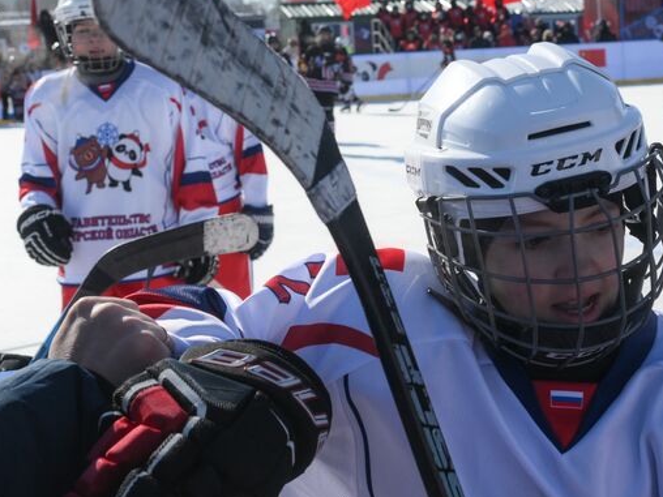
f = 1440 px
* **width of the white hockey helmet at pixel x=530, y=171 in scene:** 0.21 m.
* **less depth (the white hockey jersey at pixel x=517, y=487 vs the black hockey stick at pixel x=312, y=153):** The black hockey stick.
